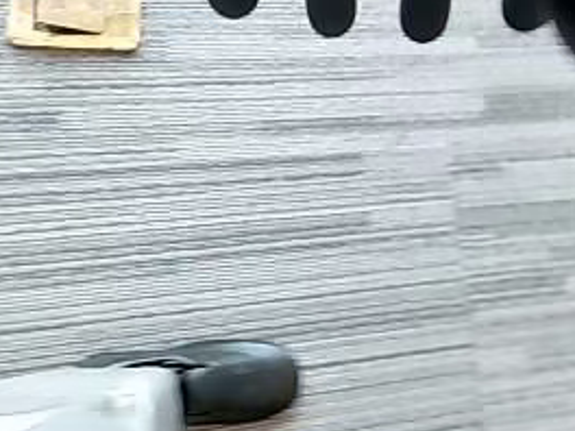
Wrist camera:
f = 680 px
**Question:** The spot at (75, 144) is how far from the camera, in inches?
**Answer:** 25 inches

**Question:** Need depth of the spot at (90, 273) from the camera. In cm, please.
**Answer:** 62 centimeters

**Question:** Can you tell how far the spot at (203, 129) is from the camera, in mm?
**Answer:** 638 millimeters

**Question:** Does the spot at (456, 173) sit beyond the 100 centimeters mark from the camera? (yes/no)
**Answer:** No

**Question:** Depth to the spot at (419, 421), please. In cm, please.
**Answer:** 64 centimeters

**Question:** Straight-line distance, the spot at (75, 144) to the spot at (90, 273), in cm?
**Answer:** 11 centimeters

